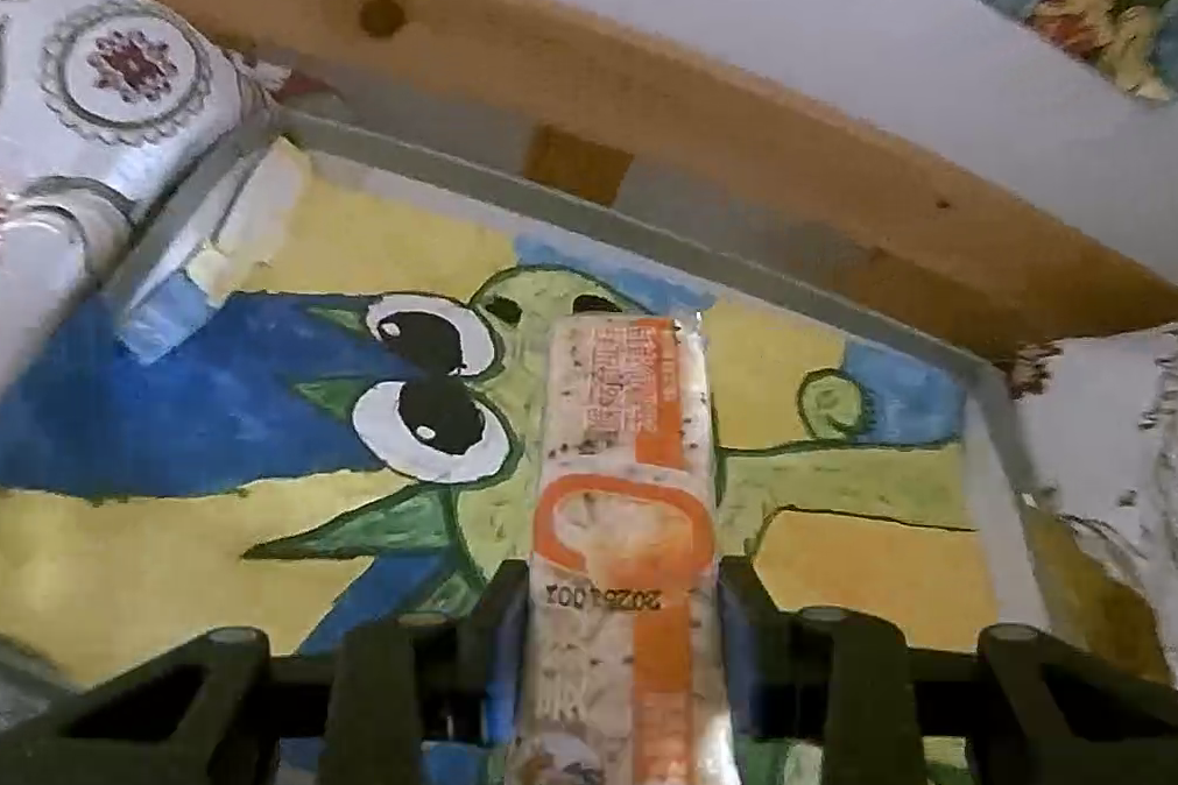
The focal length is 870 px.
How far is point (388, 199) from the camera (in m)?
0.347
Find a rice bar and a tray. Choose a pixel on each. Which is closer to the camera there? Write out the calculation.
Rice bar: at (623, 554), depth ≈ 13.8 cm
Tray: at (996, 450), depth ≈ 36.4 cm
Compare the depths: 13.8 < 36.4
Closer: rice bar
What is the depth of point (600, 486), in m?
0.146
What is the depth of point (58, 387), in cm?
20.9
